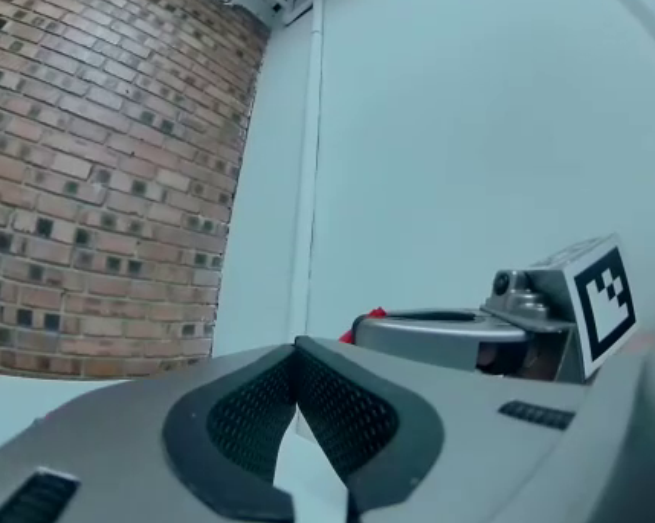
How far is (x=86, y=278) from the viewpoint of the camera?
41.8 cm

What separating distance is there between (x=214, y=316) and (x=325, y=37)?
3.778 ft

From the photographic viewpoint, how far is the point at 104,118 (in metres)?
0.40

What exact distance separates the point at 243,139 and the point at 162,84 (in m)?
0.38

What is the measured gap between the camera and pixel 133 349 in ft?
1.71

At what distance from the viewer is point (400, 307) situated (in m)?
0.42

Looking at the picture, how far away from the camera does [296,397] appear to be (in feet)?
0.35

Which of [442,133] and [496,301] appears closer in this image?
[496,301]

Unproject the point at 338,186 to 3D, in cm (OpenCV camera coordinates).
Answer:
(2.8, -18.0, 53.8)

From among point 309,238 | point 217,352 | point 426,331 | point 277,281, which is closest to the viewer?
point 426,331

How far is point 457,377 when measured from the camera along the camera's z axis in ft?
0.25

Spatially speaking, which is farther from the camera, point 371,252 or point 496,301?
point 371,252

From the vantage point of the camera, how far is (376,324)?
0.14 meters

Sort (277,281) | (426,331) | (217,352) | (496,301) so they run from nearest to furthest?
1. (426,331)
2. (496,301)
3. (277,281)
4. (217,352)

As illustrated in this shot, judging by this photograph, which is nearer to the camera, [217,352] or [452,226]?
[452,226]

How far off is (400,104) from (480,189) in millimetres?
279

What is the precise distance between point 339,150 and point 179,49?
781mm

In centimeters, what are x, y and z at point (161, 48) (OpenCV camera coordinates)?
(-58.2, -77.2, 48.5)

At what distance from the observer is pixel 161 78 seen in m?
0.52

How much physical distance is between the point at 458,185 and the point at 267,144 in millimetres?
631

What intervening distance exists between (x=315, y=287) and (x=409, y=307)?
0.700 feet

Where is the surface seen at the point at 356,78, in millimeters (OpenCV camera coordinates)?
(101, -524, 548)

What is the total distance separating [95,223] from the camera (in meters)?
0.43
